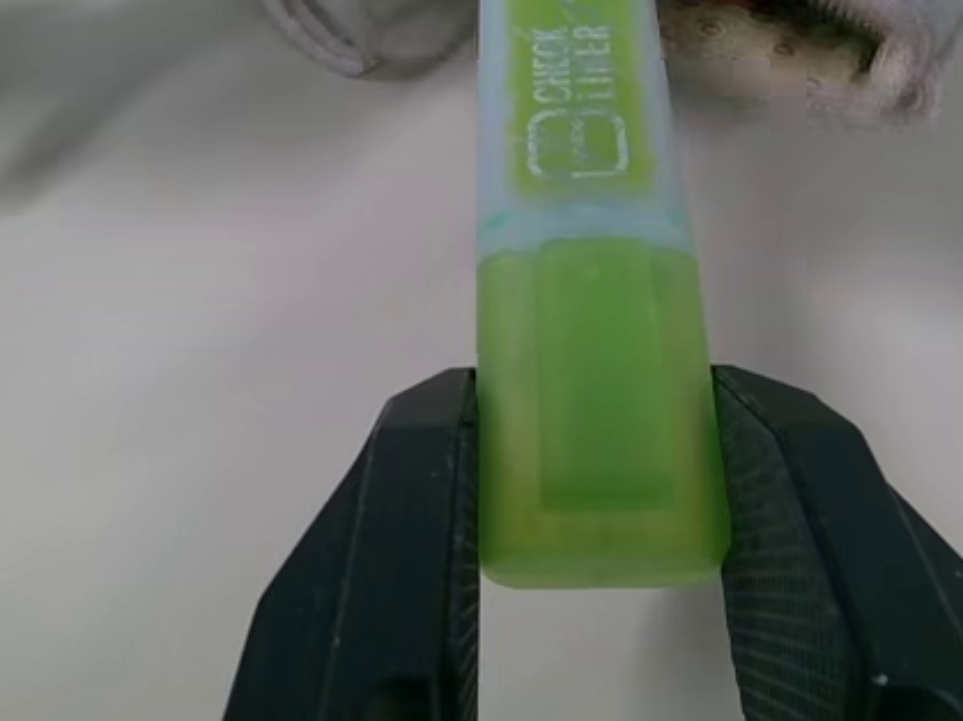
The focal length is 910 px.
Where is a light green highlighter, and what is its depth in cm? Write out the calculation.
Position in the image: (587, 200)
Opposite edges: (477, 229), (689, 227)
Span in the image = sqrt((689 - 477)**2 + (229 - 227)**2) = 212 px
Real span ~ 2.4 cm
Distance from the camera = focal length * real span / span in the image = 910 * 2.4 / 212 = 10.3 cm
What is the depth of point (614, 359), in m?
0.091
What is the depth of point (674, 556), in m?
0.082
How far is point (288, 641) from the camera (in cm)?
6.1
